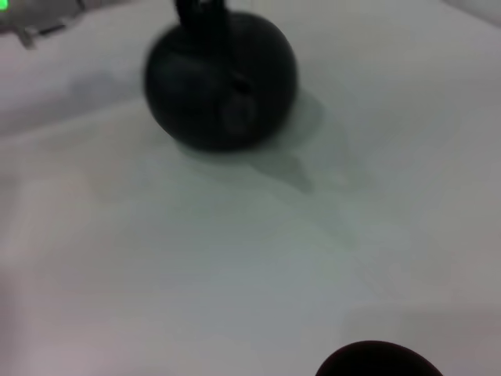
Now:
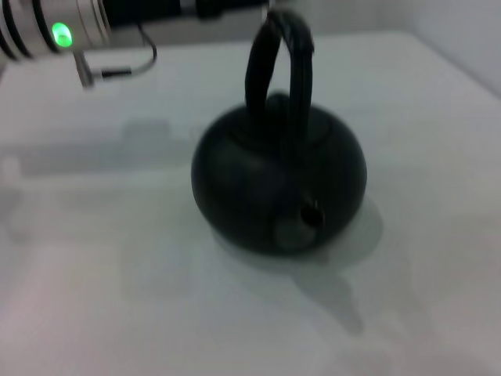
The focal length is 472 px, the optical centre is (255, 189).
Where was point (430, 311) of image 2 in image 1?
[367, 162]
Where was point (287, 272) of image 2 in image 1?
[246, 162]
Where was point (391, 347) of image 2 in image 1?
[337, 194]
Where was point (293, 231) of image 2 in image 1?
[236, 113]
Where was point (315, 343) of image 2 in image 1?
[275, 205]
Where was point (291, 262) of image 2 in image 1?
[248, 154]
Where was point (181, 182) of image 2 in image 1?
[141, 115]
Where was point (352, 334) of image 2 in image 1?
[305, 192]
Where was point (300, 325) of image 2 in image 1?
[261, 196]
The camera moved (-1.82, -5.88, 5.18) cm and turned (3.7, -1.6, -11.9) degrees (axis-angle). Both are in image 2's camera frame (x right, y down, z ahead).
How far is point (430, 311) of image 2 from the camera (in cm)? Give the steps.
Same point in image 1: (367, 162)
Lens distortion: small
Without the rotation = (367, 162) rotated by (-3.7, 1.6, 11.9) degrees = (381, 217)
Parallax in y = 217 - 311 = -94 px
Pixels from centre = 217 - 189 = 28 px
Depth = (focal length * move down - pixels from centre * move ahead) / parallax = (472 * (-5.88) - 28 * 5.18) / (-94) = (-2775.36 - 145.04) / (-94) = -2920.4 / (-94) = 31.1 cm
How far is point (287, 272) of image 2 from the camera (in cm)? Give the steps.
Same point in image 1: (246, 162)
Lens distortion: small
Without the rotation = (246, 162) rotated by (-3.7, 1.6, 11.9) degrees = (262, 192)
Parallax in y = 192 - 272 = -80 px
Pixels from centre = 192 - 189 = 3 px
Depth = (focal length * move down - pixels from centre * move ahead) / parallax = (472 * (-5.88) - 3 * 5.18) / (-80) = (-2775.36 - 15.54) / (-80) = -2790.9 / (-80) = 34.9 cm
